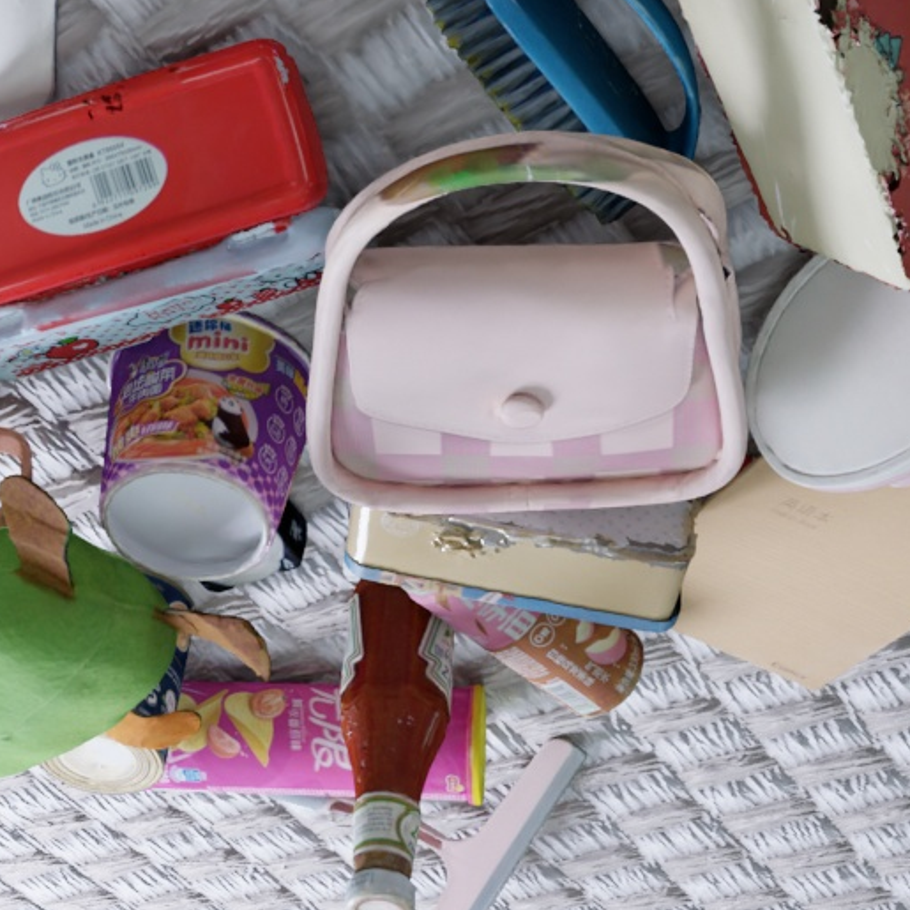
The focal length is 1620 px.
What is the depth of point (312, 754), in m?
0.945
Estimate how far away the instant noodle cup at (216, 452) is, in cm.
78.9
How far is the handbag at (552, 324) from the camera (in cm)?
66.7
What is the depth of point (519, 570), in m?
0.769
